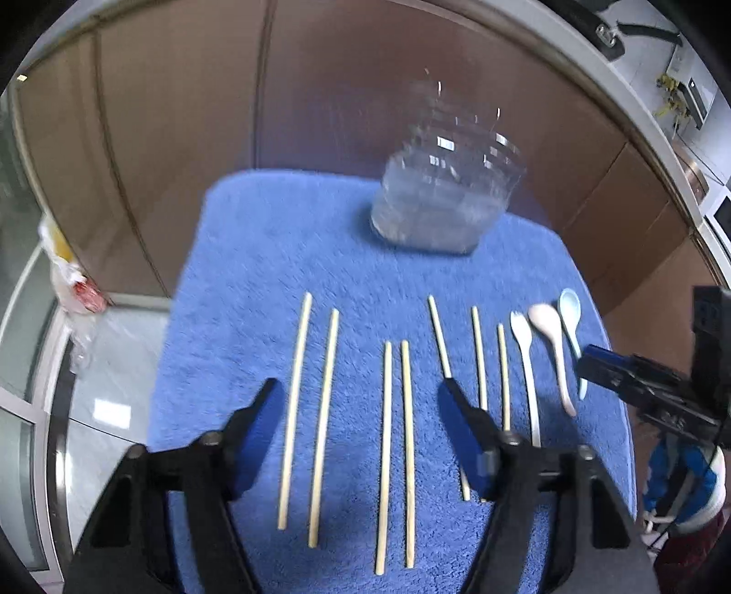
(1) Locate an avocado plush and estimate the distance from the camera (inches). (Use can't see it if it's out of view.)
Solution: can't see it
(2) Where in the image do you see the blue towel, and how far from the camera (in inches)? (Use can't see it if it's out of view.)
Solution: column 283, row 256, 10.4 inches
